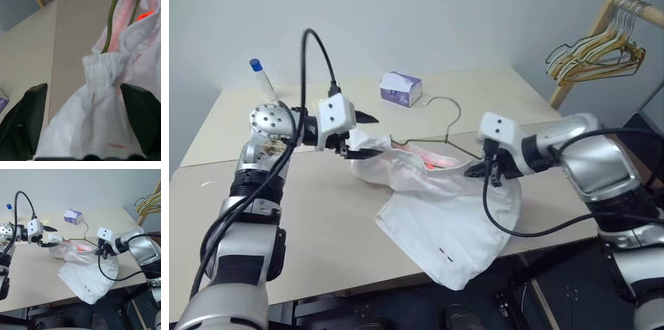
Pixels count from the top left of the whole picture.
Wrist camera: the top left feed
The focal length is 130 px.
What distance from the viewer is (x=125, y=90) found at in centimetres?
10.1

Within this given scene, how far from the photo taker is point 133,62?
8.74 inches

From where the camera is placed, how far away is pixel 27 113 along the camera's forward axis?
6.3cm

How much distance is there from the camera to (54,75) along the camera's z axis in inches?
14.08

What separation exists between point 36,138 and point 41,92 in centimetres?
2.9

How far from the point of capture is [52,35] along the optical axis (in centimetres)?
47.2

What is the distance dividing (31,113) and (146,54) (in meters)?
0.21

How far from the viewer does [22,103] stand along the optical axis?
0.07 m

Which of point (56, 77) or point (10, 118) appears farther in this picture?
point (56, 77)

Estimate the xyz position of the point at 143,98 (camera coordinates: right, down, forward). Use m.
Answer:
(0.036, 0.010, 0.078)

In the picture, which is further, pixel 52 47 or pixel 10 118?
pixel 52 47

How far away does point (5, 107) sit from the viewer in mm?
393

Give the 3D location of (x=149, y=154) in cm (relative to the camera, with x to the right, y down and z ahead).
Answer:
(3.7, 3.9, 7.1)

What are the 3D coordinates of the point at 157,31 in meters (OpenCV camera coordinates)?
(0.131, -0.083, 0.231)

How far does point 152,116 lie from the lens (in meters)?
0.07

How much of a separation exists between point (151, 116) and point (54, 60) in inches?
13.89

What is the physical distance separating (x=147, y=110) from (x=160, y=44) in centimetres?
19.5

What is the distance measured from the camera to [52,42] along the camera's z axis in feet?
1.48
